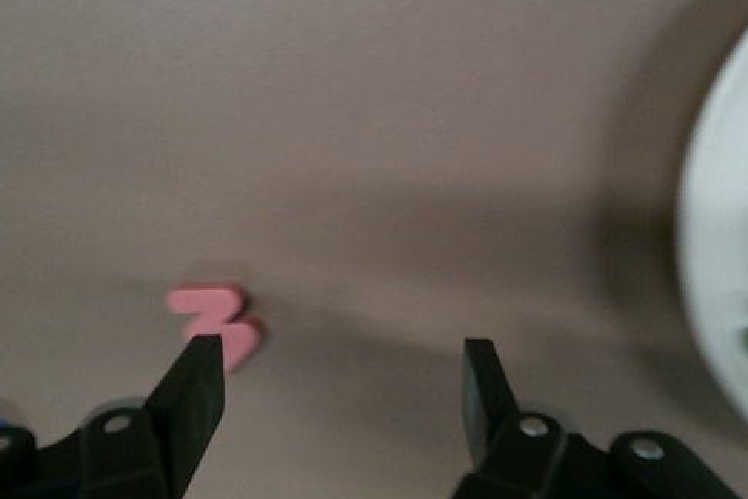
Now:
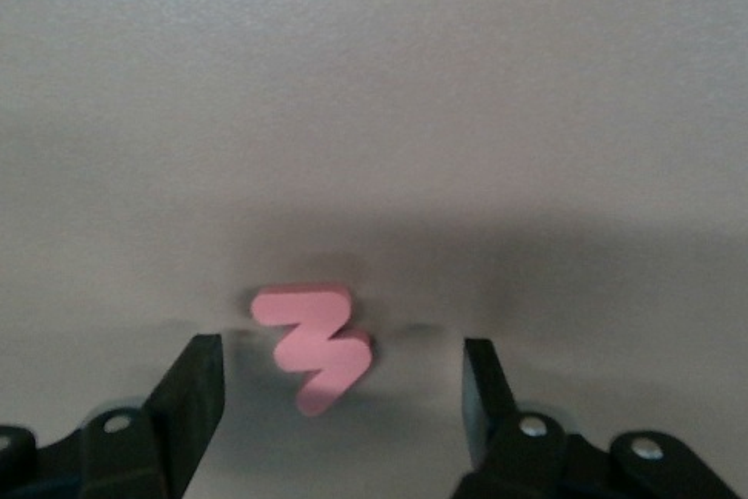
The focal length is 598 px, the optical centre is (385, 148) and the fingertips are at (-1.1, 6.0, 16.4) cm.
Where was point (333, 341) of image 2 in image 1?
[226, 325]
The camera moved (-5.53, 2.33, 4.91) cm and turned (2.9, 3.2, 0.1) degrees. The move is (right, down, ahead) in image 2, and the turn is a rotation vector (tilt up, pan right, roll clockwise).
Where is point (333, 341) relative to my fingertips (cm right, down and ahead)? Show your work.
Match in image 1: (226, 325)
Lens distortion: small
With the camera's turn undone = (226, 325) rotated by (-2.9, -3.2, -0.1) degrees = (187, 362)
Shift in x = 187 - 333 = -146 px
Pixels from centre = 187 - 385 = -198 px
Depth = (focal length × move right - pixels from centre × move ahead) / shift = (598 × (-5.53) - (-198) × 4.91) / (-146) = (-3306.94 - (-972.18)) / (-146) = -2334.76 / (-146) = 16.0 cm
Right of the camera = (x - centre x) × depth / focal length = (333 - 385) × 16.0 / 598 = -1.4 cm
Down from the camera = (y - centre y) × depth / focal length = (341 - 148) × 16.0 / 598 = 5.2 cm
From the fingertips = (right, down, depth) - fingertips = (-1.4, 5.2, 16.0) - (-1.1, 6.0, 16.4) = (-0.3, -0.8, -0.4) cm
Between the fingers? yes
